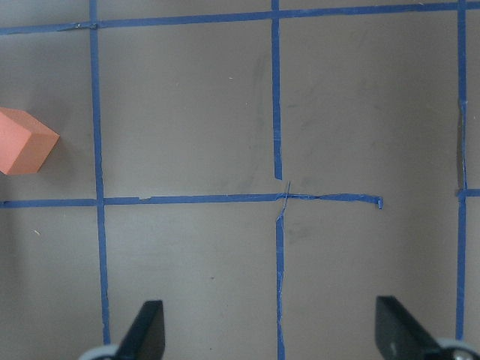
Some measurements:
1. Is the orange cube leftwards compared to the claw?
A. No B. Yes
B. Yes
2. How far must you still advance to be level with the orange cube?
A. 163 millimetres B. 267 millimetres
B. 267 millimetres
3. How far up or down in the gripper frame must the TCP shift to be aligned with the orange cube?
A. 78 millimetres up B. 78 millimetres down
A. 78 millimetres up
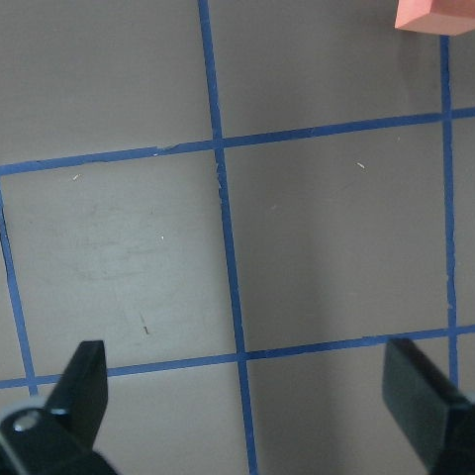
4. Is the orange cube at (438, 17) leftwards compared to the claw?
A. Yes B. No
B. No
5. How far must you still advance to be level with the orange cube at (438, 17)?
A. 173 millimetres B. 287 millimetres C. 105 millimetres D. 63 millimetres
B. 287 millimetres
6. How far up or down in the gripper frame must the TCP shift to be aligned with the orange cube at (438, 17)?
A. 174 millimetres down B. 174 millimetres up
B. 174 millimetres up
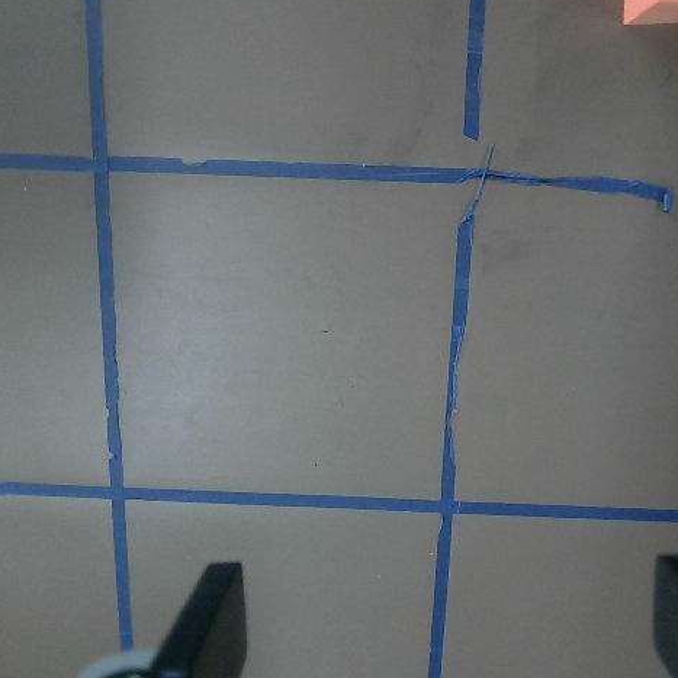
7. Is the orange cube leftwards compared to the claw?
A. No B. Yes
A. No
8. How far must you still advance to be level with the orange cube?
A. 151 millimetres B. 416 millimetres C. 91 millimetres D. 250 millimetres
D. 250 millimetres
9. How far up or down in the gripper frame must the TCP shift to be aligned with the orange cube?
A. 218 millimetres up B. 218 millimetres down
A. 218 millimetres up
